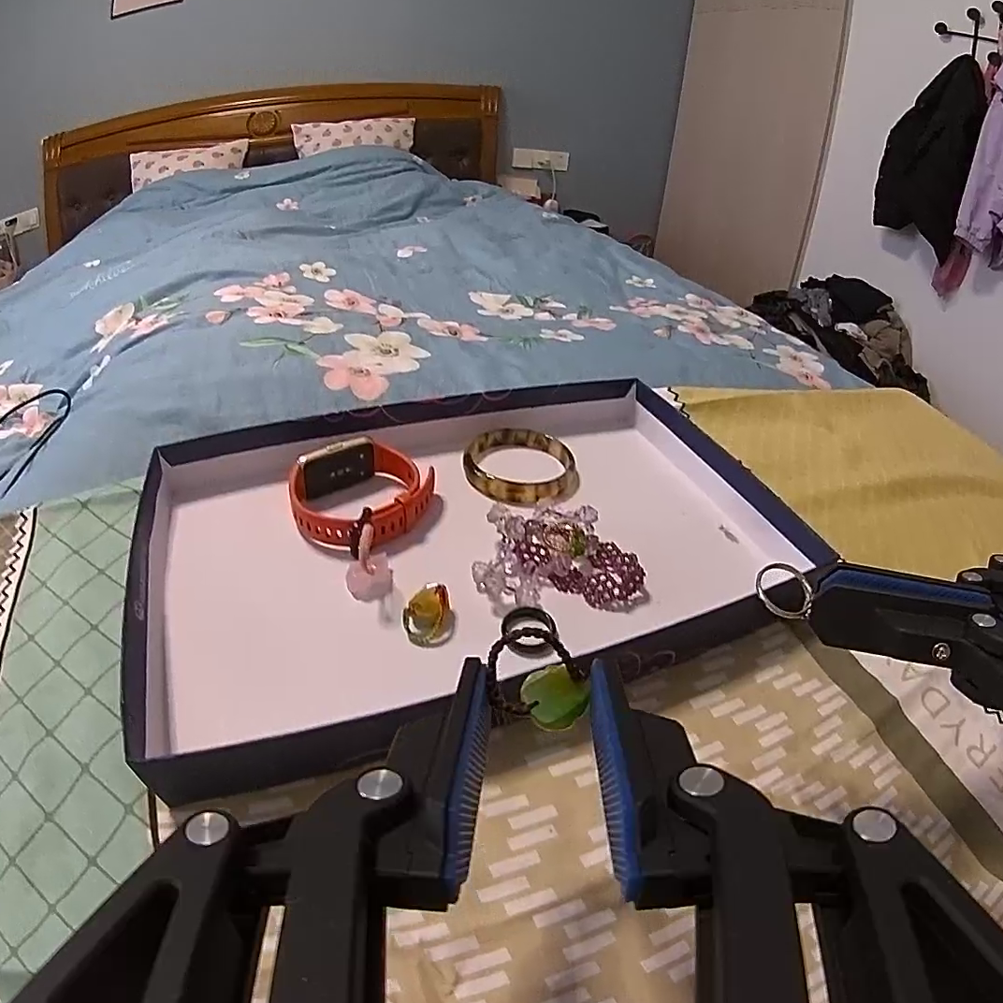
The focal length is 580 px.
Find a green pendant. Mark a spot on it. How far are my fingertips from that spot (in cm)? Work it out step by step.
Where the fingertips would meet: at (535, 677), depth ≈ 13.1 cm
Green pendant: at (559, 699), depth ≈ 12.5 cm
Ahead = object depth − fingertip depth = 12.5 − 13.1 = -0.6 cm
Right of the fingertips ≈ 0.5 cm
Down from the fingertips ≈ 0.4 cm
Total distance = √(ahead² + right² + down²) = √((-0.6)² + 0.5² + 0.4²) = 0.9 cm
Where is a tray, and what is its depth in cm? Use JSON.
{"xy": [257, 677], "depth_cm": 19.9}
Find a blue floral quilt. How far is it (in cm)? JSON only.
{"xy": [351, 276], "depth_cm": 83.0}
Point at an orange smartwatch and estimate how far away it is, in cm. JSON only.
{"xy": [351, 462], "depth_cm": 28.5}
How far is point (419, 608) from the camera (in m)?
0.224
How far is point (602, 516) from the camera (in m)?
0.302
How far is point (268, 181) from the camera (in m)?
1.445
